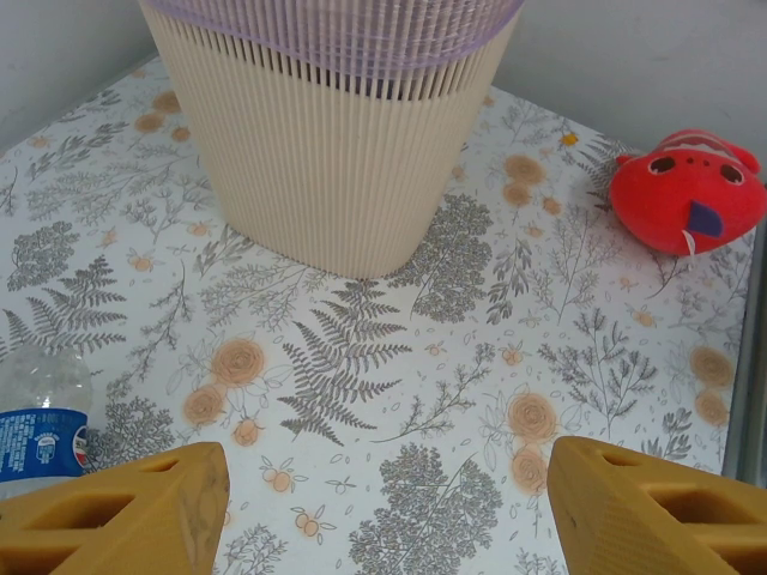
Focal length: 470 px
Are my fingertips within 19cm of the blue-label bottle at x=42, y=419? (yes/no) no
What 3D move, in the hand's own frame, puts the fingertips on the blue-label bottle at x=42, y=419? left by 20.8cm, down by 12.3cm, forward by 15.1cm
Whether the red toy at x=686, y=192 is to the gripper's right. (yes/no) yes
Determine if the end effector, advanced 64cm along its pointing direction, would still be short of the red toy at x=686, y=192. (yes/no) no
